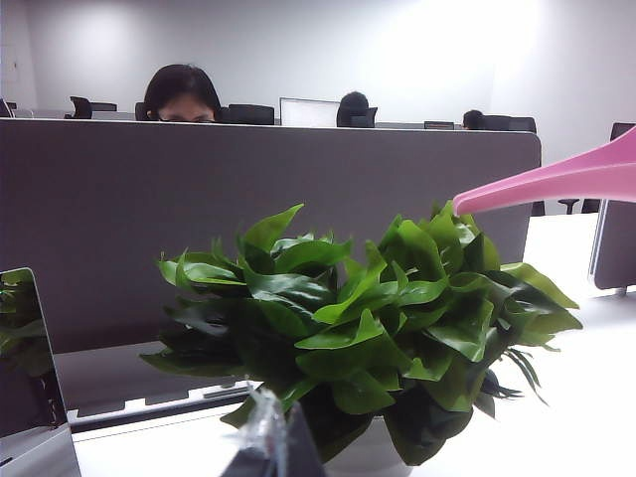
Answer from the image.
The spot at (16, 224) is 0.227m above the table.
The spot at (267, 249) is 0.254m above the table.
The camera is 0.356m above the table.
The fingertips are 0.295m off the table.
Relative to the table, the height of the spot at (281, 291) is 0.245m.
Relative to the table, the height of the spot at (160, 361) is 0.195m.
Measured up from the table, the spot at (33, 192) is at 0.266m.
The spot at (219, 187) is 0.266m above the table.
